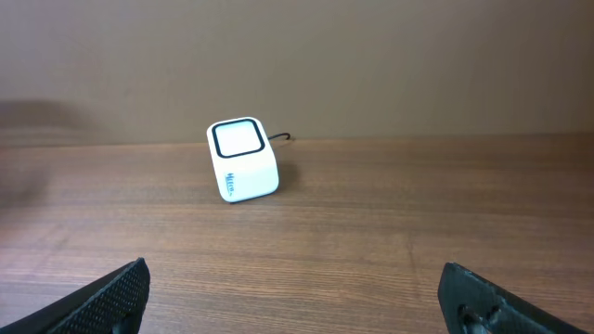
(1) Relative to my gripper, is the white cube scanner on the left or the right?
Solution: left
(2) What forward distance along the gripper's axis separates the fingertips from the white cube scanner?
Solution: 0.321 metres
